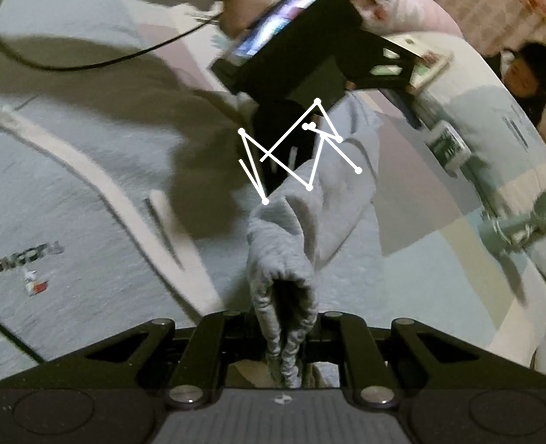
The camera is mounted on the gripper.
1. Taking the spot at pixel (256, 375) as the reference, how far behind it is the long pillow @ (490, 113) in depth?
around 41.9 centimeters
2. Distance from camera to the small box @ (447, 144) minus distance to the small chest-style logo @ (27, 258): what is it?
around 39.8 centimeters
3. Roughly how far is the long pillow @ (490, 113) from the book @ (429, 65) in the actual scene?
around 19.0 centimeters
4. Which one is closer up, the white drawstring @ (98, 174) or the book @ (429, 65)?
the white drawstring
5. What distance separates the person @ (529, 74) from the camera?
around 79.7 centimeters
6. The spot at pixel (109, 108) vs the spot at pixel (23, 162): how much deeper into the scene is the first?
around 6.8 centimeters
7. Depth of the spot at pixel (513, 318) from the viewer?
around 39.3 centimeters
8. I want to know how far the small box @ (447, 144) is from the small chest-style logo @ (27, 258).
around 64.7 centimeters
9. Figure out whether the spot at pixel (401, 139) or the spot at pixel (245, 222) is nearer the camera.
the spot at pixel (245, 222)
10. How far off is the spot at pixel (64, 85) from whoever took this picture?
around 23.8 centimeters
